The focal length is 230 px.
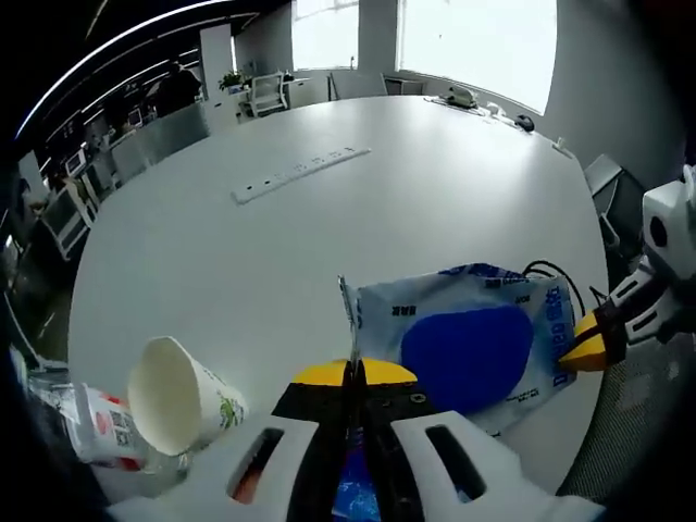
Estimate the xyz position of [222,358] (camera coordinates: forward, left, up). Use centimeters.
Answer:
(17.1, 12.2, -9.1)

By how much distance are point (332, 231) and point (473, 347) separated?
8.22 inches

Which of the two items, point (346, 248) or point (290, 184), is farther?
point (290, 184)

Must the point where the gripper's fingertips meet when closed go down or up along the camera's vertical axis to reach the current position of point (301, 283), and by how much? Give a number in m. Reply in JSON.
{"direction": "up", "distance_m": 0.026}

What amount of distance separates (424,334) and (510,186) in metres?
0.446

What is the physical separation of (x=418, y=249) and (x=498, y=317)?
0.141 metres

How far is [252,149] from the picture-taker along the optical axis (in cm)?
49.0

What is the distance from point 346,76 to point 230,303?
1513mm

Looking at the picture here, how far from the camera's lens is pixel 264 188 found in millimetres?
352

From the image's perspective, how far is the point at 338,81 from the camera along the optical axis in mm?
1106

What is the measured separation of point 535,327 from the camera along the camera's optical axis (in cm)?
13.9

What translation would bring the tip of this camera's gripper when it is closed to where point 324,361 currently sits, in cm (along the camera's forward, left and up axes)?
(5.3, 2.3, -3.5)

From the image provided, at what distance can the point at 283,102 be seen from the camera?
2.521 meters

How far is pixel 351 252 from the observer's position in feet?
0.850

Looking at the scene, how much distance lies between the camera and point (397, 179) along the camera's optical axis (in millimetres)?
374

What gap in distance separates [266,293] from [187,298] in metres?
0.103

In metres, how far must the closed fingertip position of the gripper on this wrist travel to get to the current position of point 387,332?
0.025

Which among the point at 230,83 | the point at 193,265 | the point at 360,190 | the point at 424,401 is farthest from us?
the point at 230,83

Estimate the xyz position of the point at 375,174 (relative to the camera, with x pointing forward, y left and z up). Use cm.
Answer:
(38.3, -3.6, 14.8)

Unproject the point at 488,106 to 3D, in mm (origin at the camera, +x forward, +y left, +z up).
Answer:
(1161, -954, 1093)

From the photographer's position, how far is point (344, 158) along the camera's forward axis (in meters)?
0.430

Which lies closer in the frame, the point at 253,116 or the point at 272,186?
the point at 272,186

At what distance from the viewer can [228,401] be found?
114mm

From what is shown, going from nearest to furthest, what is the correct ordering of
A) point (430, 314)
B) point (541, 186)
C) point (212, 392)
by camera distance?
point (212, 392) < point (430, 314) < point (541, 186)

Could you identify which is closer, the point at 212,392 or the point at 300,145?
the point at 212,392

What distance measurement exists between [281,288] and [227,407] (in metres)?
0.134

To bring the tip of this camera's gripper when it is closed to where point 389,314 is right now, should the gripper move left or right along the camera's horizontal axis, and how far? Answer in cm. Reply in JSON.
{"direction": "right", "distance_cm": 2.4}
